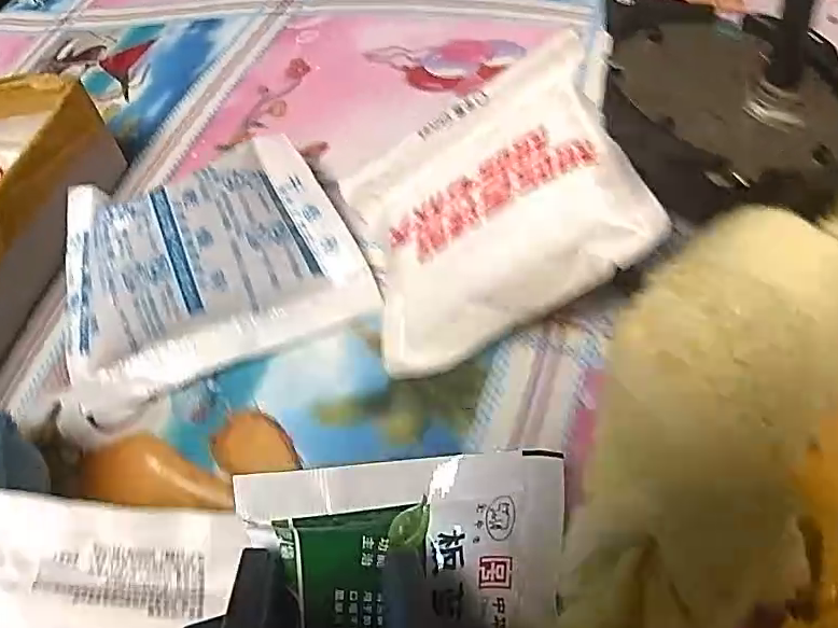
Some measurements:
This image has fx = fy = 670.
Seen from the camera, the long white plastic packet at pixel x=232, y=263 lies at a depth of 7in.
The physical width of the long white plastic packet at pixel x=232, y=263 comes out to 2in.
The overall length of the long white plastic packet at pixel x=232, y=263 works out to 3in.
